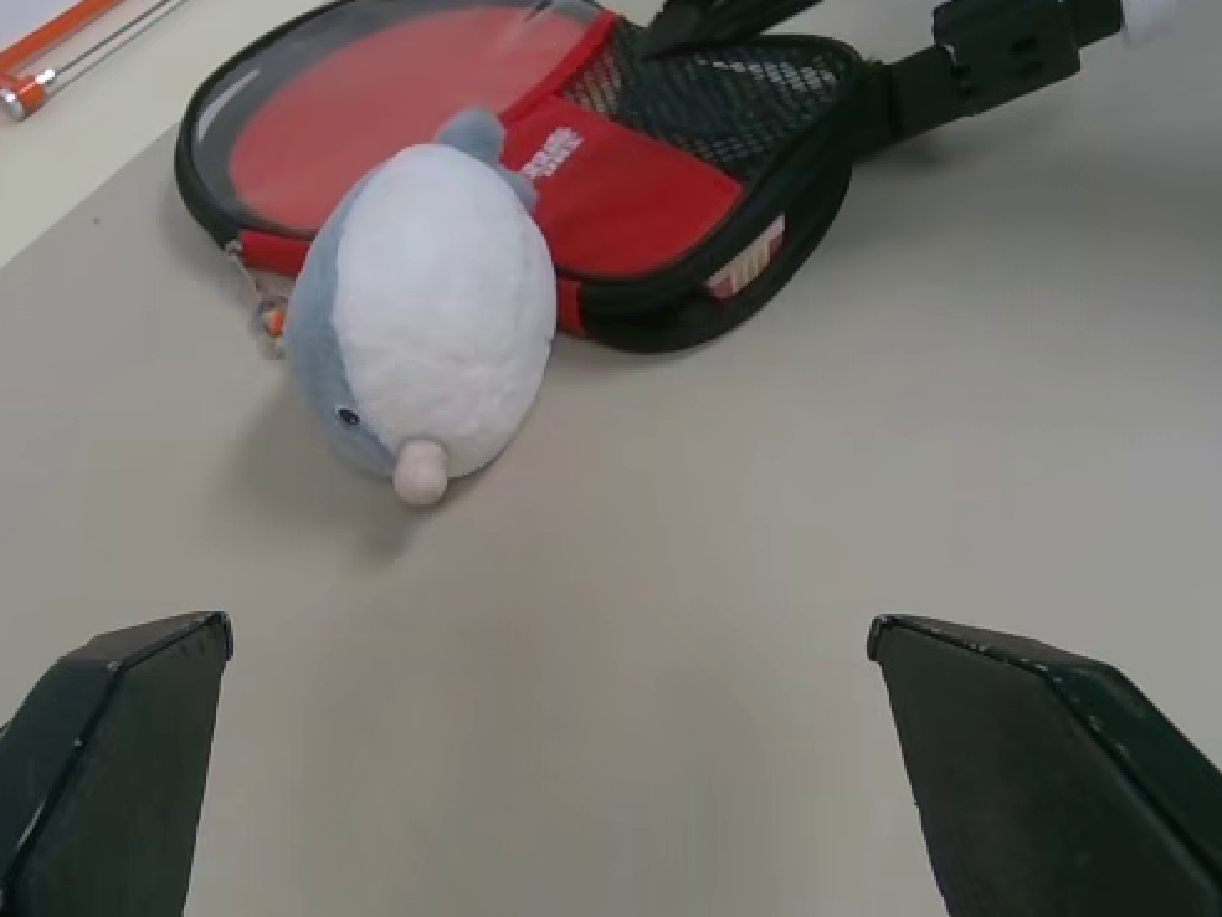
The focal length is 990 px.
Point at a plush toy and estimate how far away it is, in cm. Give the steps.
Pixel: (420, 309)
Edge pixels: (355, 186), (512, 437)
Apparent span = sqrt((512 - 355)^2 + (437 - 186)^2) = 296 px
Physical span ≈ 7.3 cm
Depth = focal length * physical span / apparent span = 990 * 7.3 / 296 = 24.4 cm
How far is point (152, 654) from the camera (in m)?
0.08
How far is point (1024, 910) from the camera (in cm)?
7.6
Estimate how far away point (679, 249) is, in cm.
26.3
